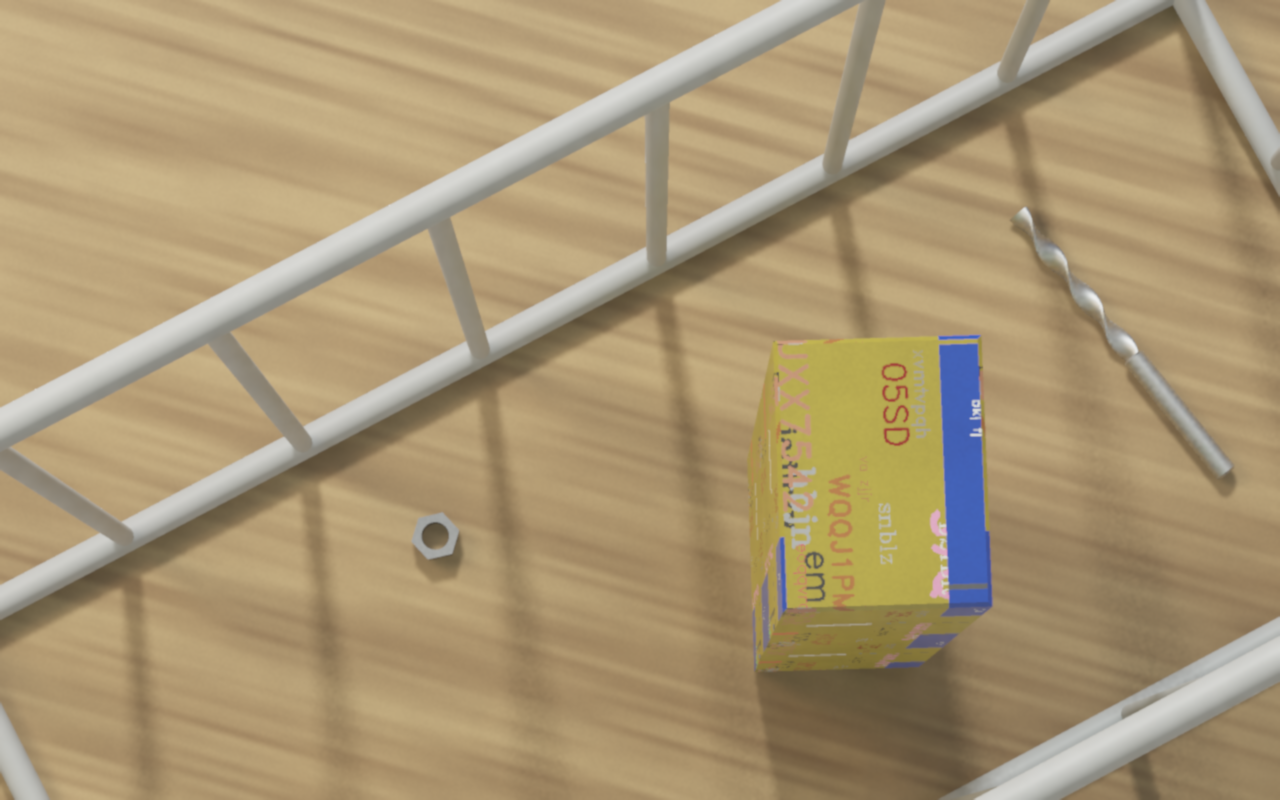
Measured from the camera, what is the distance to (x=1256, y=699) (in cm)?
89.4

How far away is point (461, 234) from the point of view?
0.908m

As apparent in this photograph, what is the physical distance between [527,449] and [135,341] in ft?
0.697

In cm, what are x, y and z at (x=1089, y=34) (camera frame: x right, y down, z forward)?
(10.3, -8.3, 90.5)

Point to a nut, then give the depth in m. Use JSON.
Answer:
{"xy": [427, 523], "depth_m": 0.895}

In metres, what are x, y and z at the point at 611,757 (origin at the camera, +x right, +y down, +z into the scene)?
(-0.006, 0.081, 0.893)

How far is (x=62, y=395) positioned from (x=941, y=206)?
0.900 ft

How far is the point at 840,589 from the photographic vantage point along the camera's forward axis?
0.699m

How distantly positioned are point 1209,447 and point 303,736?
0.704 feet

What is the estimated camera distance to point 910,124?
902mm

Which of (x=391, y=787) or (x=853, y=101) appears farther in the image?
(x=391, y=787)

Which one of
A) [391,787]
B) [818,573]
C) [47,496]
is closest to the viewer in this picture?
[818,573]

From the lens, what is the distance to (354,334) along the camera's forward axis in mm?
905

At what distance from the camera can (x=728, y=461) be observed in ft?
2.957

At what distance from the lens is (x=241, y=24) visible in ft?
2.998

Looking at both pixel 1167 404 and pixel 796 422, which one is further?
pixel 1167 404

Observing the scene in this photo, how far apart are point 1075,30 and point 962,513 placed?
0.234 meters

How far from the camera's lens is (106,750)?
2.933 feet
